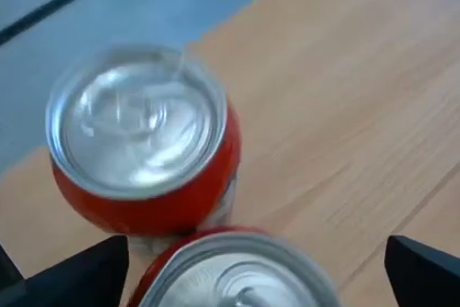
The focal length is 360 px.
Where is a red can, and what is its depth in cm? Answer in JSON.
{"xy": [142, 125], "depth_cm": 10.5}
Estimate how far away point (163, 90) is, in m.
0.111
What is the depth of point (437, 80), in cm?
26.3
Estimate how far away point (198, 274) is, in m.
0.103
